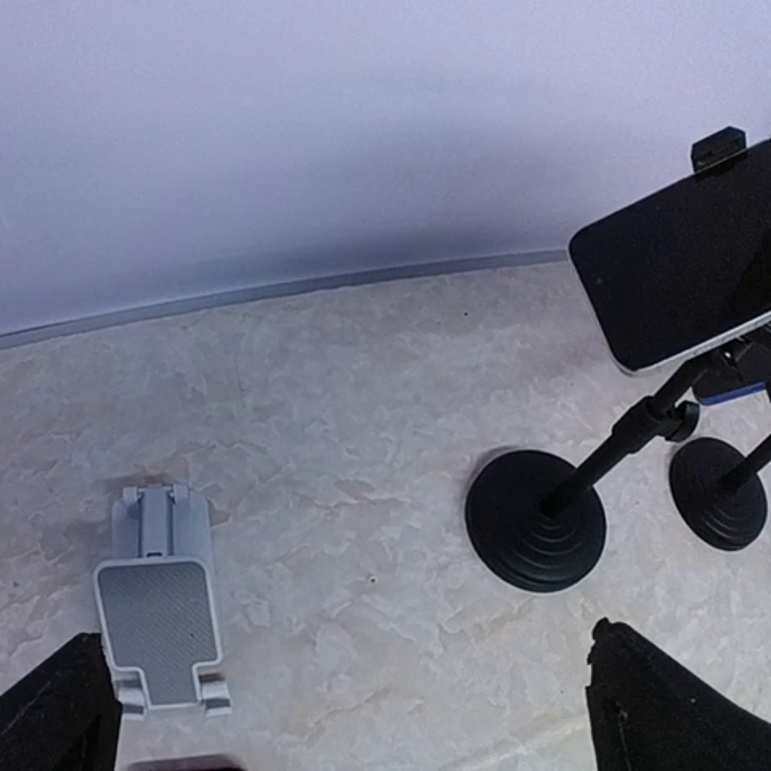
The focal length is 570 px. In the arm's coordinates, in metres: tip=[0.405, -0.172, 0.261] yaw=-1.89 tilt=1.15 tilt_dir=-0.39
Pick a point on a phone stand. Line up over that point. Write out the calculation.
Phone stand: at (537, 518)
Spot straight below the gripper: (290, 746)
Offset right in the image ≈ 0.170 m
Offset up in the image ≈ 0.148 m
Image right, in the arm's axes = (cos(yaw), sin(yaw)) = (cos(-1.89), sin(-1.89)) = (-0.314, -0.949)
Image up, in the arm's axes = (-sin(yaw), cos(yaw)) = (0.949, -0.314)
Move = offset right × image right + offset up × image up = 0.170 × (-0.314, -0.949) + 0.148 × (0.949, -0.314) = (0.087, -0.208) m
Target = tip + move = (0.405, -0.172) + (0.087, -0.208) = (0.492, -0.380) m
Length of the move = √(0.087² + (-0.208)²) = 0.225 m
Lined up before moving (within 0.02 m)? 0.225 ≥ 0.02, so no
